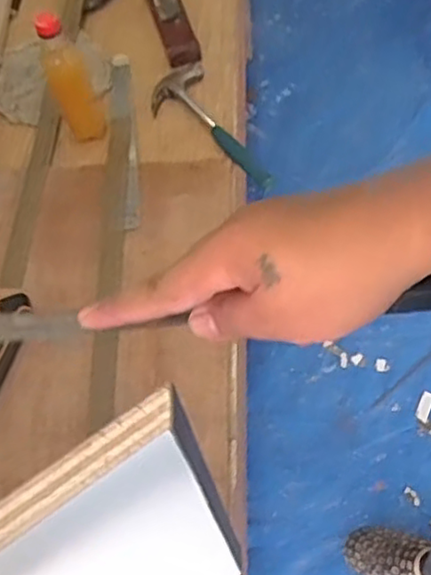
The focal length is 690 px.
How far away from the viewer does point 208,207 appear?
911 millimetres

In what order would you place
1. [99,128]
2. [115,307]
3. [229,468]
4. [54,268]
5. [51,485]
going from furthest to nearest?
[99,128] → [54,268] → [229,468] → [115,307] → [51,485]

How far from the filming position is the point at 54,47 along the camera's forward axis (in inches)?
35.22

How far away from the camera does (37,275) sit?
0.877 meters

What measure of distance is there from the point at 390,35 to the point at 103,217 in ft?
4.249

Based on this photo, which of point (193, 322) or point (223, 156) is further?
point (223, 156)

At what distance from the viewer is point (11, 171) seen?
0.964 m

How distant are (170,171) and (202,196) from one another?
0.202ft

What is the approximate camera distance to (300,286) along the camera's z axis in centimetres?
29.3

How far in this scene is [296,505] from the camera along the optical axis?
1275 mm

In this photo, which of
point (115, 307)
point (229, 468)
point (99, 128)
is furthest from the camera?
point (99, 128)

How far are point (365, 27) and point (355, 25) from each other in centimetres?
3.4

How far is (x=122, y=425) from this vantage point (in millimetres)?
319

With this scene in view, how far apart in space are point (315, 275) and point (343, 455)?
1.104 metres

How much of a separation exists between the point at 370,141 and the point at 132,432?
1556 millimetres

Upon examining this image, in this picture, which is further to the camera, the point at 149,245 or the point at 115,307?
the point at 149,245

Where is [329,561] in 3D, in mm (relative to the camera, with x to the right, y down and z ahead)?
(209, 506, 1205)

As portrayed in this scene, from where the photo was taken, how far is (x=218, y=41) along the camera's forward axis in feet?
3.536

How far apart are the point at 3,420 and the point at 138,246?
26.5 cm

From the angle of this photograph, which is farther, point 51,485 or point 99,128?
point 99,128

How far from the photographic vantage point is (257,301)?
1.009 feet

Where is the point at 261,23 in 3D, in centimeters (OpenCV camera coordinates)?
(13.8, -73.3, 202.9)

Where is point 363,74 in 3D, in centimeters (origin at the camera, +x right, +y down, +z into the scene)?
(39.0, -55.0, 183.5)
